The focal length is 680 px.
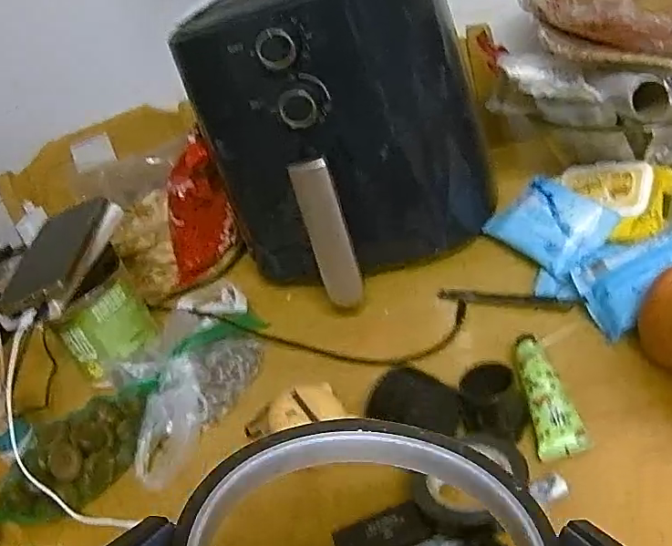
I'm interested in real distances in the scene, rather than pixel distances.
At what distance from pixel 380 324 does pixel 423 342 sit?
2.13 inches

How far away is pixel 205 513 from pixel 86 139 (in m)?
1.000

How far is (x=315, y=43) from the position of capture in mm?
535

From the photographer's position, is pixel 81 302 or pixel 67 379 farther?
pixel 67 379

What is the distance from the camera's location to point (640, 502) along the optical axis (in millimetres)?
366

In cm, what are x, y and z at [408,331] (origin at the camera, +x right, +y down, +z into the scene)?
(6.1, 4.9, 58.0)

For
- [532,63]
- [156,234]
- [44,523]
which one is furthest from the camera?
[156,234]

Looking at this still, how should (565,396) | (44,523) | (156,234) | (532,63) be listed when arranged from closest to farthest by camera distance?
(565,396)
(44,523)
(532,63)
(156,234)

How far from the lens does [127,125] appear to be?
999 millimetres

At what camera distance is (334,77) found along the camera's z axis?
0.550 meters

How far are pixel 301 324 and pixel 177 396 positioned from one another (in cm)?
14.0

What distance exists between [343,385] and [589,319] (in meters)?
0.206

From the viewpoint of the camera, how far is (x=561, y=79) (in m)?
0.561

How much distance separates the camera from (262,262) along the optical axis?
0.701 metres

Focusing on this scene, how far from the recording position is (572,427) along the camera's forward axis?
1.373 ft

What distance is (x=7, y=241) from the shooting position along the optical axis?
1.060 m

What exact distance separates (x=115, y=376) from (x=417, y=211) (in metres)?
0.320

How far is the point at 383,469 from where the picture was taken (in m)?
0.458

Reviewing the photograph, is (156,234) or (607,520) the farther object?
(156,234)

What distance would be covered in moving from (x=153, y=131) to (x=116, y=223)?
35.6 centimetres

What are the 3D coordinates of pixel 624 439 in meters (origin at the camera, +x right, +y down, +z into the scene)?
(0.188, 0.106, 0.409)

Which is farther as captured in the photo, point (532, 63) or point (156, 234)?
point (156, 234)

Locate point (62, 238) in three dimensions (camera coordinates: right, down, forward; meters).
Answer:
(-0.258, -0.038, 0.611)
